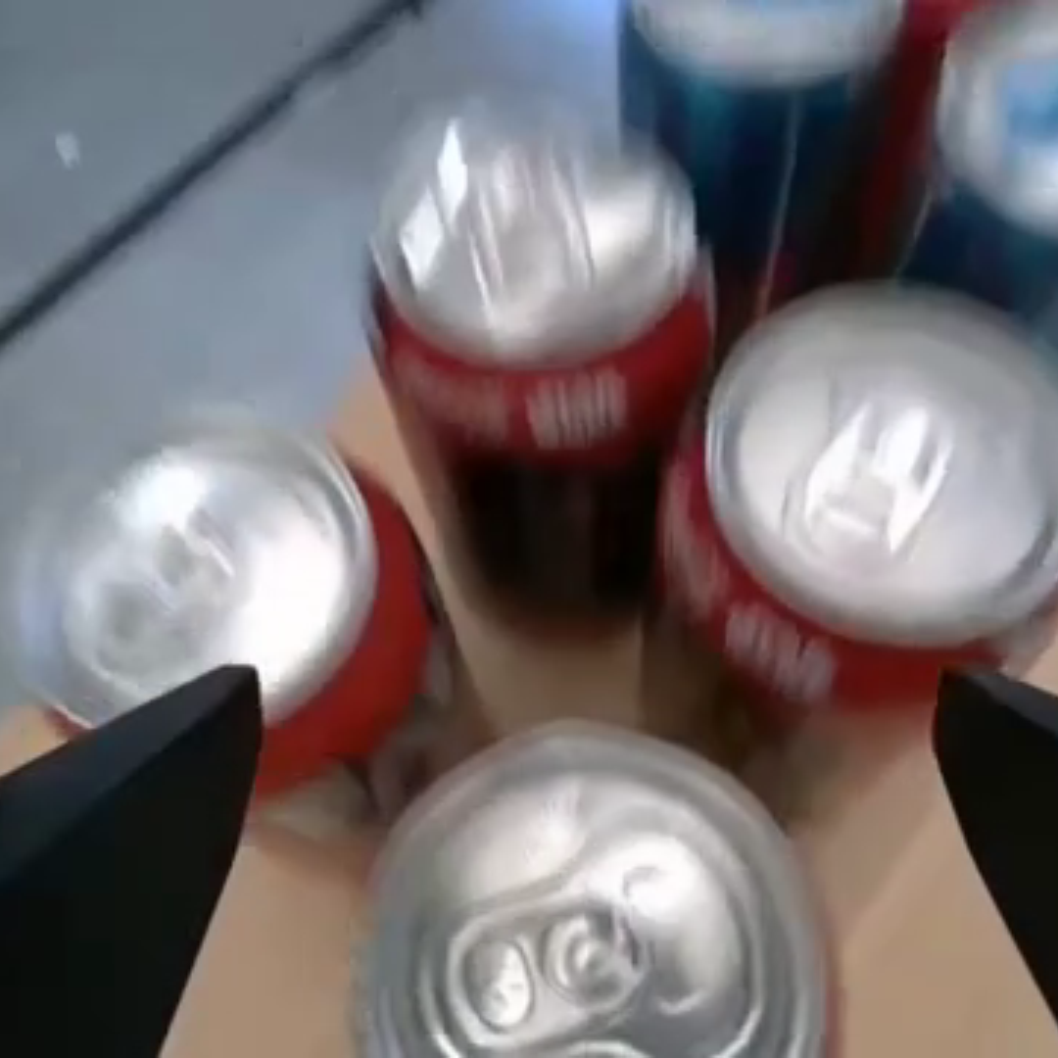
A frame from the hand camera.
Question: Find the true width of the canned beverage @ (539, 265). (in cm) Format: JSON
Answer: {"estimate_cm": 5.8}

Question: Camera-to-canned beverage @ (539, 265) range? (in cm) Format: JSON
Answer: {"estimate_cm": 14.8}

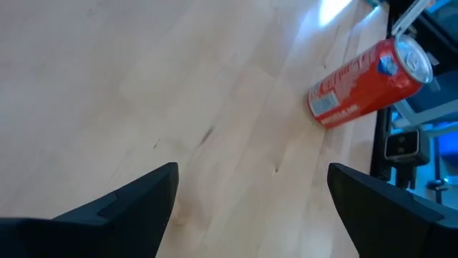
Question: Find the true width of the red cola can @ (383, 76). (in cm) Format: JSON
Answer: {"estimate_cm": 6.0}

Question: Camera-to-red cola can @ (383, 76) range? (in cm) Format: JSON
Answer: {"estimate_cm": 22.1}

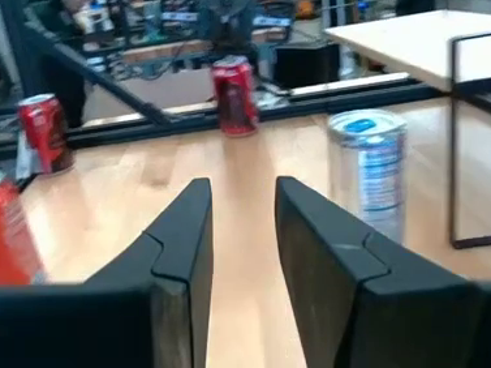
Question: Camera-to-canned beverage @ (41, 111) range? (in cm) Format: JSON
Answer: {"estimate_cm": 65.7}

